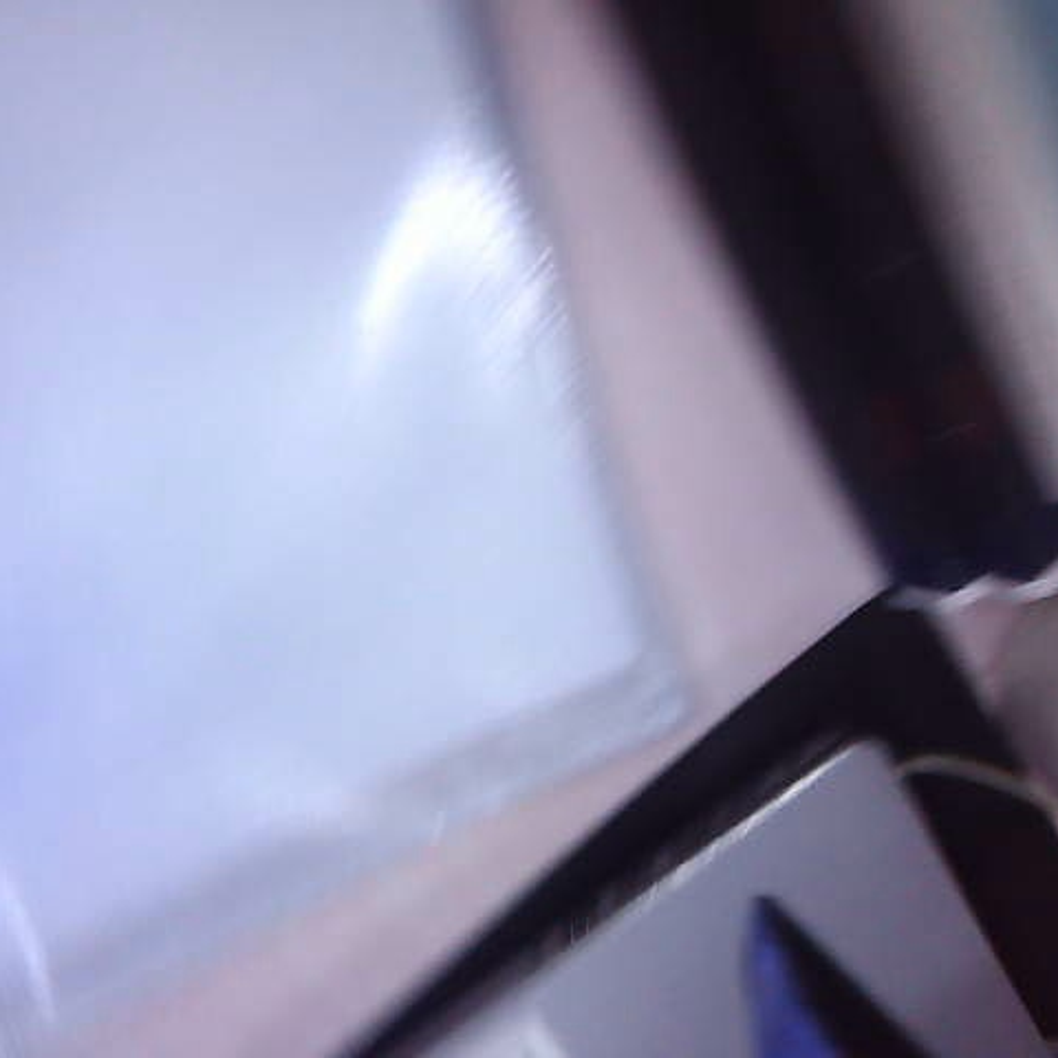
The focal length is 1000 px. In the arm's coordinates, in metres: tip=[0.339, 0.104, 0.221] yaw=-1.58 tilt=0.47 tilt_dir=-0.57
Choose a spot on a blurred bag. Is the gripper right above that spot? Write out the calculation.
Blurred bag: pixel (186, 505)
Going straight down, the gripper lands at: (258, 553)
Error right in the image ≈ -0.019 m
Error up in the image ≈ 0.014 m
Image right, in the arm's axes = (cos(yaw), sin(yaw)) = (cos(-1.58), sin(-1.58)) = (-0.009, -1.000)
Image up, in the arm's axes = (-sin(yaw), cos(yaw)) = (1.000, -0.009)
Move = error right * image right + error up * image up = -0.019 * (-0.009, -1.000) + 0.014 * (1.000, -0.009) = (0.014, 0.019) m
Target = tip + move = (0.339, 0.104) + (0.014, 0.019) = (0.353, 0.123) m
Length of the move = sqrt(0.014^2 + 0.019^2) = 0.024 m
Lined up (within 0.02 m)? 0.024 >= 0.02, so no
